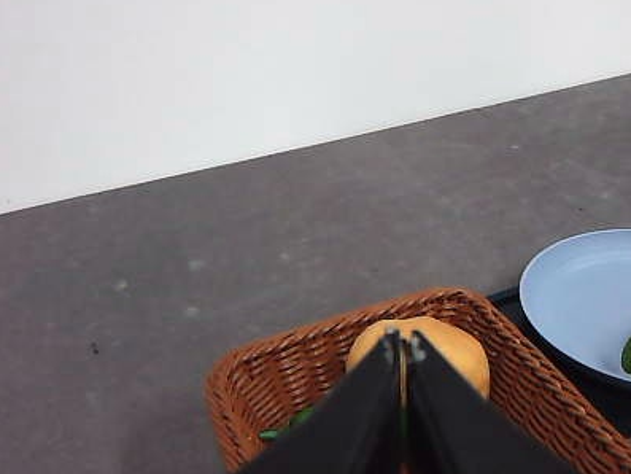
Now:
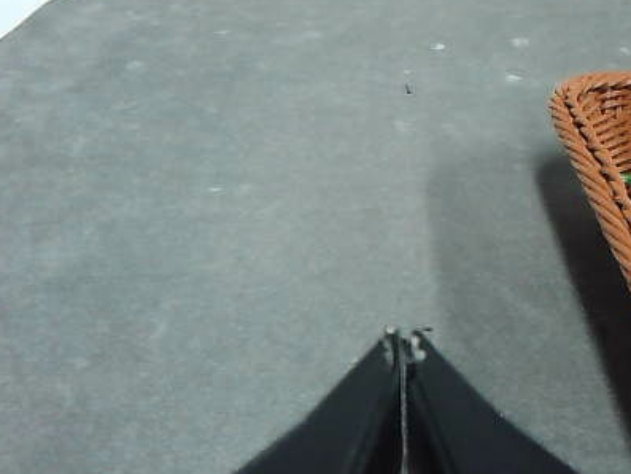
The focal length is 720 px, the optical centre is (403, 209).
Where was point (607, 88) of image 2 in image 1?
[252, 359]
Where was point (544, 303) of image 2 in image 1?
out of view
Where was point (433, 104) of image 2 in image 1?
[120, 361]
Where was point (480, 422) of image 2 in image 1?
on the gripper
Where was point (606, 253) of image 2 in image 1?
out of view
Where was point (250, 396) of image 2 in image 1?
out of view
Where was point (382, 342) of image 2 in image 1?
on the gripper
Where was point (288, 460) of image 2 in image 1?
on the gripper
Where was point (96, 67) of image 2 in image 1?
out of view
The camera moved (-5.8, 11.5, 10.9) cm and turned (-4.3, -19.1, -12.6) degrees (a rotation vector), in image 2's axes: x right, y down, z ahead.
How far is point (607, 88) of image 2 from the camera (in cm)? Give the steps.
In image 1: (252, 359)
Lens distortion: small
Without the rotation = (252, 359) rotated by (4.3, 19.1, 12.6) degrees = (471, 292)
Shift in y = 292 - 88 = 204 px
Pixels from centre = 292 - 209 = 83 px
Depth = (focal length × move down - pixels from centre × move ahead) / shift = (720 × 11.5 - 83 × 10.9) / 204 = (8280 - 904.7) / 204 = 7375.3 / 204 = 36.2 cm
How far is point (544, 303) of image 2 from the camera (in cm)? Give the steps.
In image 1: out of view, so can't triangulate
Estimated depth ≈ 32.0 cm
